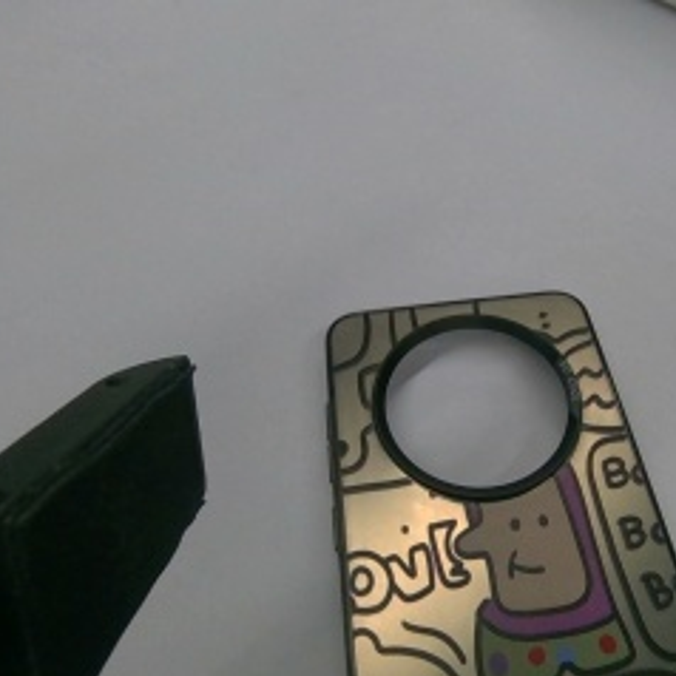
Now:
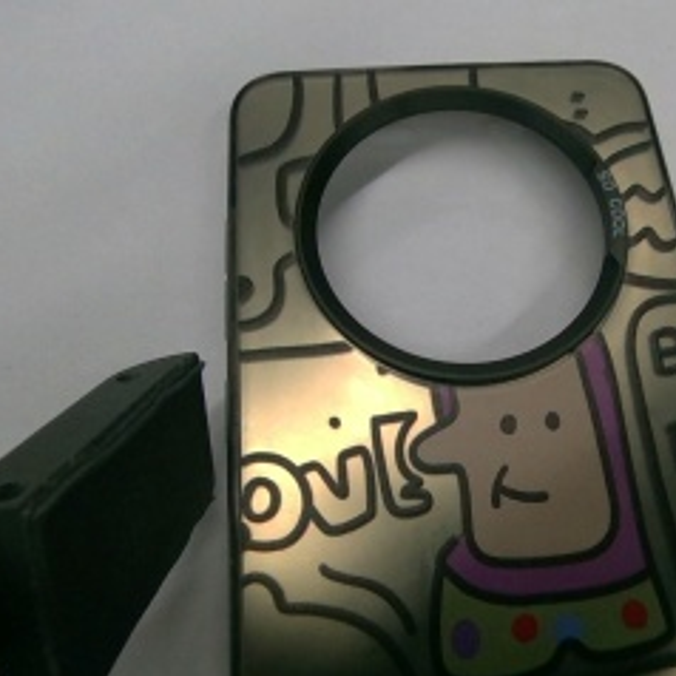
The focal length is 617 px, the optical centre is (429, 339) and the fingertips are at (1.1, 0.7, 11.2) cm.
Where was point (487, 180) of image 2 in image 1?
[489, 371]
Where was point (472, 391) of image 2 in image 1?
[490, 504]
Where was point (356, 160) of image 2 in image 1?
[405, 364]
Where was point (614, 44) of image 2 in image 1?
[566, 277]
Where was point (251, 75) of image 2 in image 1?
[337, 315]
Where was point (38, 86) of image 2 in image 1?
[199, 328]
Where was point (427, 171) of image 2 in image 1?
[450, 368]
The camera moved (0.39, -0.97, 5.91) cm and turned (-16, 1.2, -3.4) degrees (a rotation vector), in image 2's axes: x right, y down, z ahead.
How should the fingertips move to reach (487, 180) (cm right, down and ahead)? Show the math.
Match in image 1: (489, 371)
Lens distortion: small
Corrected for the turn = (489, 371) rotated by (16, -1.2, 3.4) degrees = (480, 200)
Parallax in y = 200 − 180 = 20 px
Pixels from centre = 200 − 339 = -139 px
Depth = (focal length × move down − pixels from centre × move ahead) / parallax = (617 × (-0.97) − (-139) × 5.91) / 20 = (-598.49 − (-821.49)) / 20 = 223 / 20 = 11.2 cm
Right of the camera = (x − centre x) × depth / focal length = (487 − 429) × 11.2 / 617 = 1.1 cm
Down from the camera = (y − centre y) × depth / focal length = (180 − 339) × 11.2 / 617 = -2.9 cm
From the fingertips = (right, down, depth) − fingertips = (1.1, -2.9, 11.2) − (1.1, 0.7, 11.2) = (0.0, -3.6, 0.0) cm
Between the fingers? no
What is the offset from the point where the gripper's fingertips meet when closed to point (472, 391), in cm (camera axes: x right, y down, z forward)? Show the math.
Match in image 1: (490, 504)
Lens distortion: small
Corrected for the turn = (490, 504) rotated by (16, -1.2, 3.4) degrees = (471, 331)
Parallax in y = 331 − 391 = -60 px
Pixels from centre = 331 − 339 = -8 px
Depth = (focal length × move down − pixels from centre × move ahead) / parallax = (617 × (-0.97) − (-8) × 5.91) / (-60) = (-598.49 − (-47.28)) / (-60) = -551.21 / (-60) = 9.2 cm
Right of the camera = (x − centre x) × depth / focal length = (472 − 429) × 9.2 / 617 = 0.6 cm
Down from the camera = (y − centre y) × depth / focal length = (391 − 339) × 9.2 / 617 = 0.8 cm
From the fingertips = (right, down, depth) − fingertips = (0.6, 0.8, 9.2) − (1.1, 0.7, 11.2) = (-0.5, 0.1, -2.0) cm
Between the fingers? yes
